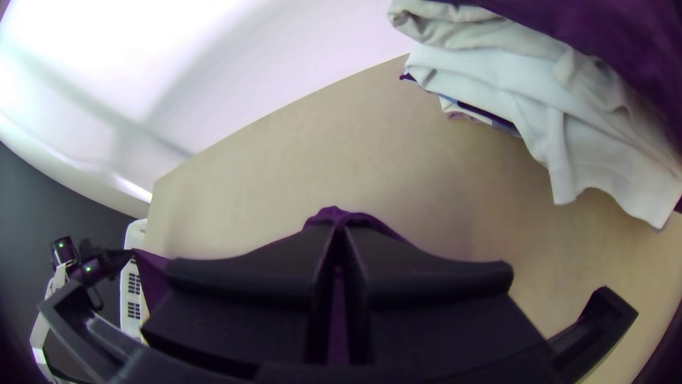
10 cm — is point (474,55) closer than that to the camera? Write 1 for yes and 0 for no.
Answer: 0
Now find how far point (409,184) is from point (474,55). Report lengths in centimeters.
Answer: Best guess: 14.1 cm.
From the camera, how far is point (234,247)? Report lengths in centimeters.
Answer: Its depth is about 33.6 cm.
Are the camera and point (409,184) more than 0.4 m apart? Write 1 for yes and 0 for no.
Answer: 0
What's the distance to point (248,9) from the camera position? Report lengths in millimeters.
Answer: The depth is 326 mm.
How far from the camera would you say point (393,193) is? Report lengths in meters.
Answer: Looks like 0.247 m.
